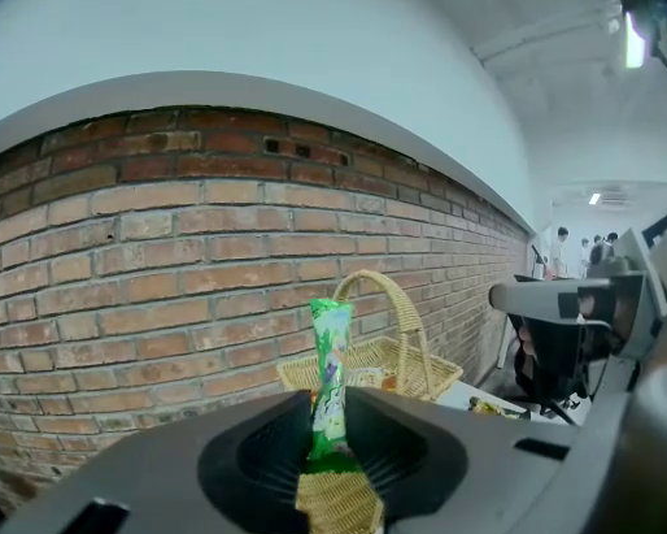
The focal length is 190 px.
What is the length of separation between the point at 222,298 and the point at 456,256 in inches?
37.03

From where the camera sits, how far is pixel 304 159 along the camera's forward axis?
1.484 feet

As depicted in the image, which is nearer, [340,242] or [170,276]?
[170,276]

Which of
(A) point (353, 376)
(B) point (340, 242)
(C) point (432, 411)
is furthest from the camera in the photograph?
(B) point (340, 242)

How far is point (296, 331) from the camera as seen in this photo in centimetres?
44.6

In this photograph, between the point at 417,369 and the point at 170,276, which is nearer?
the point at 417,369

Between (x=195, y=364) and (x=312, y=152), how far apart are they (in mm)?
556

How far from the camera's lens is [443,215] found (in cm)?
77.3

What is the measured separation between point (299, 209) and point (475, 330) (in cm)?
127.6

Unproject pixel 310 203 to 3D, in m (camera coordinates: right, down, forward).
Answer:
(-0.053, -0.153, 0.464)

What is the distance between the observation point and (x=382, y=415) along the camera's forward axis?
0.067 metres

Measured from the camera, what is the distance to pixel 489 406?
30.2cm

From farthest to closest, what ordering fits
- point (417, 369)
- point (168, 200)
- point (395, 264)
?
point (395, 264) > point (168, 200) > point (417, 369)

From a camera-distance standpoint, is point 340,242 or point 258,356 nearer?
point 258,356

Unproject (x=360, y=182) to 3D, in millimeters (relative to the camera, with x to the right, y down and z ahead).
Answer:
(75, -239, 540)

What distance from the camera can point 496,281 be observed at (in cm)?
124.7

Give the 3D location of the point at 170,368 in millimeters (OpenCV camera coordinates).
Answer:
(-336, 199, 297)

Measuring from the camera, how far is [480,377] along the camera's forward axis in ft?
4.243

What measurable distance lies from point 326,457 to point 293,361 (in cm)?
18.6

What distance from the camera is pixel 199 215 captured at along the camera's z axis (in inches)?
13.35

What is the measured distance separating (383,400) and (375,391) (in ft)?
0.042

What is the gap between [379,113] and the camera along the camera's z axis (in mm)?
388

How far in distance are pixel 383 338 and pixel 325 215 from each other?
31.9 centimetres
